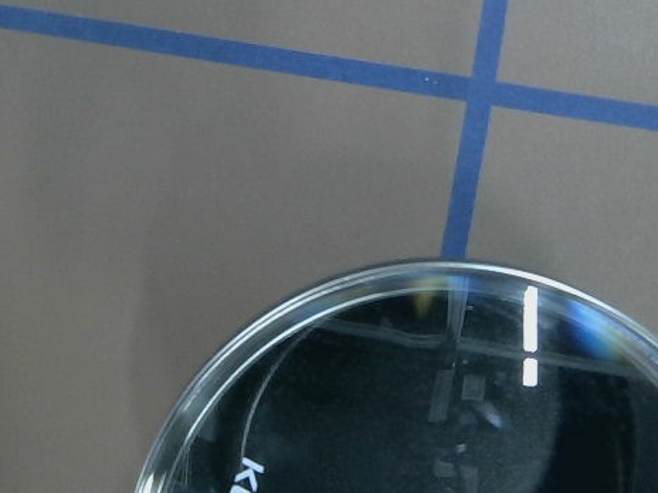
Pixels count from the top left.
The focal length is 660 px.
What's the z-distance of pixel (x=134, y=259) from the camera?
27.6 cm.
What's the z-distance of pixel (x=231, y=156) from the camera?
27.4 cm.
What's the z-distance of pixel (x=221, y=131) from the camera?
27.4 cm.
